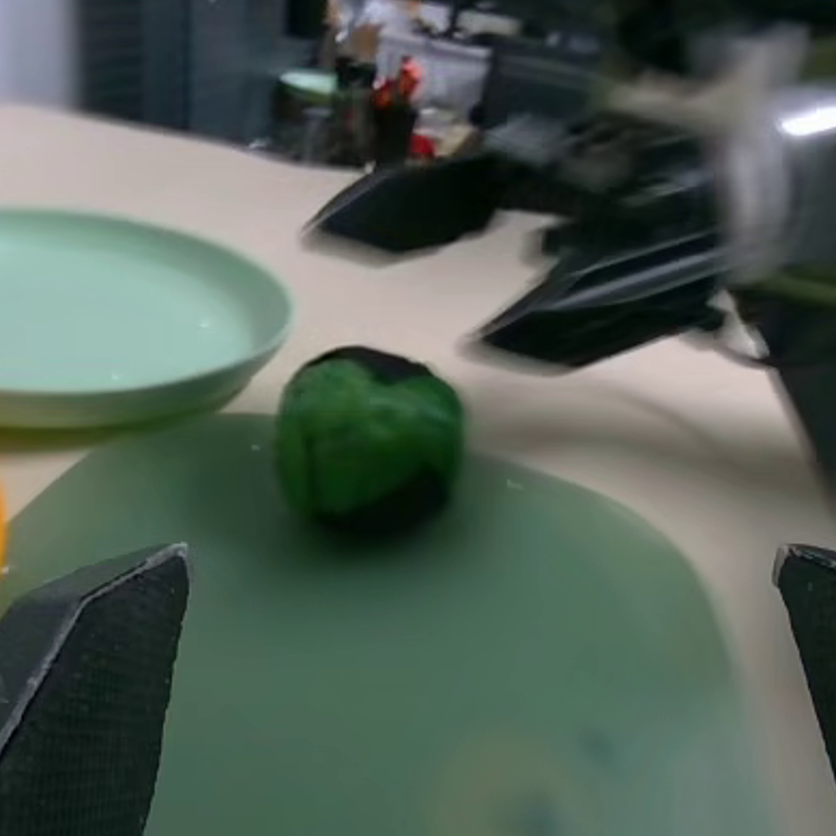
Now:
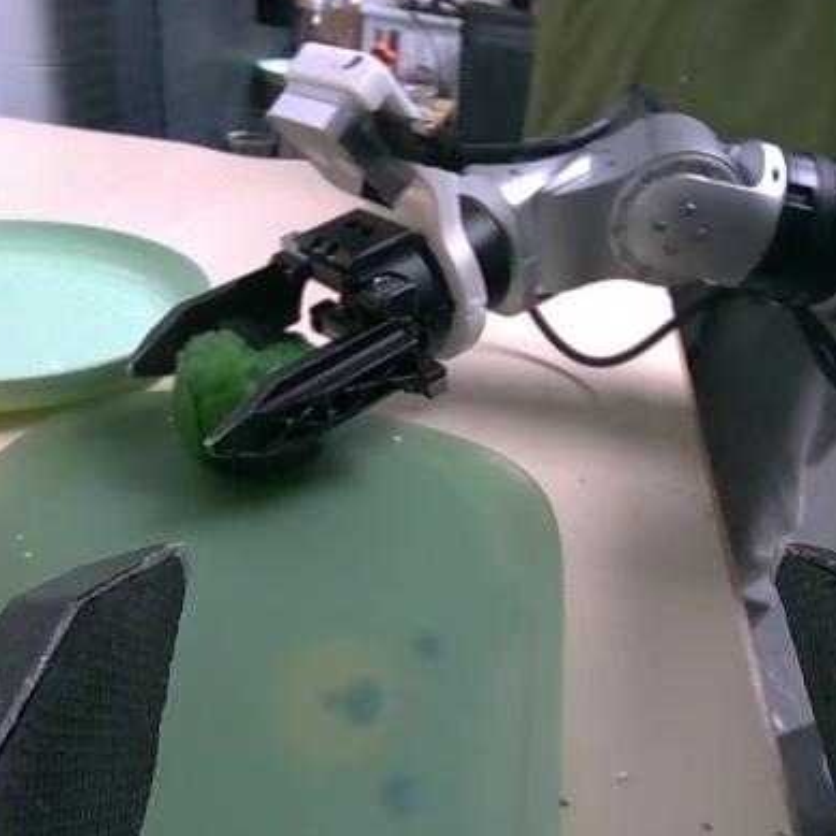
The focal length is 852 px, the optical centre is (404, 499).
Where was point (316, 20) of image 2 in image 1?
[341, 37]
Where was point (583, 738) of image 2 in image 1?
out of view
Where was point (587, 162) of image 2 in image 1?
moved
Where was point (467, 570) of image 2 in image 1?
[621, 648]
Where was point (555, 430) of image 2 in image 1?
[676, 483]
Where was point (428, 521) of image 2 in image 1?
[566, 585]
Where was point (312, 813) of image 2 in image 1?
out of view
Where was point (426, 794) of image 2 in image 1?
out of view
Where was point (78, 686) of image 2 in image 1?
on the gripper
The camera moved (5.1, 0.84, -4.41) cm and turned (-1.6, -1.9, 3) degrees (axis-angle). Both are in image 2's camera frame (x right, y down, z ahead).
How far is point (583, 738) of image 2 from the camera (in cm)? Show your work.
In image 1: out of view, so can't triangulate
Depth by eye ≈ 23.3 cm
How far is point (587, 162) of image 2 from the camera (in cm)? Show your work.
In image 1: it moved, so can't triangulate
Depth by eye ≈ 33.8 cm
